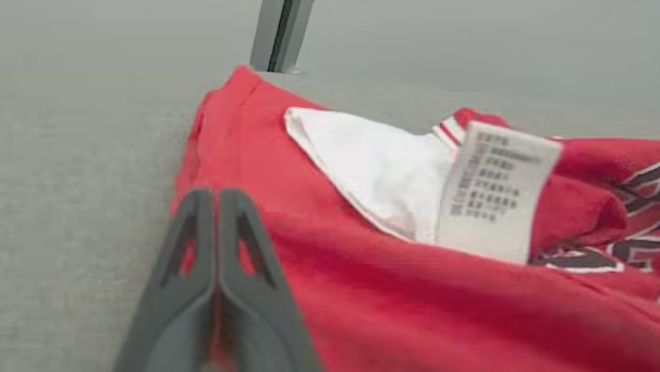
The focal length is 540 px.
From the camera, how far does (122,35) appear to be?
641mm

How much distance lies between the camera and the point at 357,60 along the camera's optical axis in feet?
2.597

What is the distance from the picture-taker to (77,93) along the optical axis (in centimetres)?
31.2

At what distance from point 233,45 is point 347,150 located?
45.8cm

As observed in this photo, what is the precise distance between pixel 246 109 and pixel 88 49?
43.6cm

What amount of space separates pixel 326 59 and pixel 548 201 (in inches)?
21.60

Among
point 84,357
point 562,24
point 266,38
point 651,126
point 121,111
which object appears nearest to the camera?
point 84,357

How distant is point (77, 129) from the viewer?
0.921 ft

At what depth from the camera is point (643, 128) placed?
0.492 m

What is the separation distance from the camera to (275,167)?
26.9cm

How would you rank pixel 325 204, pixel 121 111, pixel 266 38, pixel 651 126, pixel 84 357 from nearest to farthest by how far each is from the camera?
pixel 84 357 → pixel 325 204 → pixel 121 111 → pixel 651 126 → pixel 266 38

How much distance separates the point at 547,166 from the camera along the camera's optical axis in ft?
0.841

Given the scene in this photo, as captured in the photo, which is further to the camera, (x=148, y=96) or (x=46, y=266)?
(x=148, y=96)

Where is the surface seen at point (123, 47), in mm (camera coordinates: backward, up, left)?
(-650, 179, 264)

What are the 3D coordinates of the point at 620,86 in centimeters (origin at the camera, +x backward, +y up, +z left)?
(-98.0, 16.7, -47.9)

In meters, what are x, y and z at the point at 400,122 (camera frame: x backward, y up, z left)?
(-0.388, 0.045, -0.048)

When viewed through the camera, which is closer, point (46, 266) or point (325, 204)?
point (46, 266)

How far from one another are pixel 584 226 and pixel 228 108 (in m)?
0.187

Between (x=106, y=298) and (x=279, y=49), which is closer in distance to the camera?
(x=106, y=298)

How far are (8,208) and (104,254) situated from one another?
0.052m

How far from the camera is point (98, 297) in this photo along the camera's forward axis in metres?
0.195

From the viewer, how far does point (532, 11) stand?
2.733 feet

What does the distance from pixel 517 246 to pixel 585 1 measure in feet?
2.360
